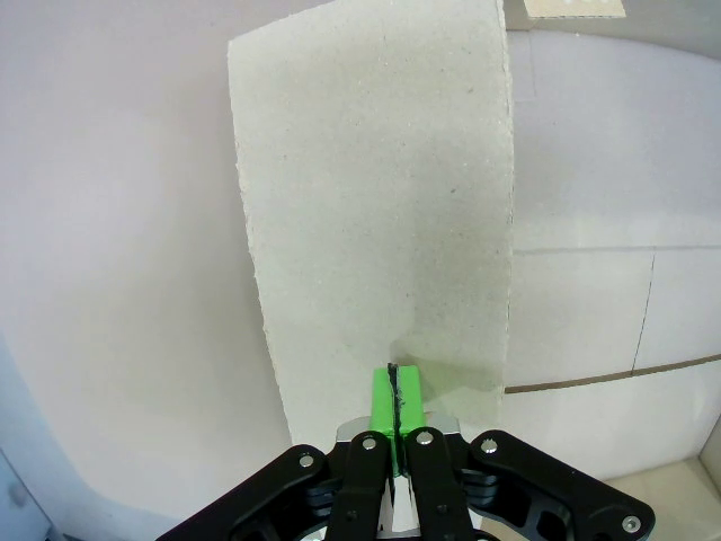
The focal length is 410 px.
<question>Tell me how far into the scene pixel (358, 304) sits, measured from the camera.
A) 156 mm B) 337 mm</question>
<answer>A</answer>
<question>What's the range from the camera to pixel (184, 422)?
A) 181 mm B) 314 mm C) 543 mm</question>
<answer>B</answer>
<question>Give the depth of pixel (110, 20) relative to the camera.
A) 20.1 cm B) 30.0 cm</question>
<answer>A</answer>
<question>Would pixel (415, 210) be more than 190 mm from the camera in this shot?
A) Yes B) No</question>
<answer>B</answer>
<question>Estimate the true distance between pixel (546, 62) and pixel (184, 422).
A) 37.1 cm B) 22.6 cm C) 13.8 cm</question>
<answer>A</answer>
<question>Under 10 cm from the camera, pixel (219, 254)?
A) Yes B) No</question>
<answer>B</answer>
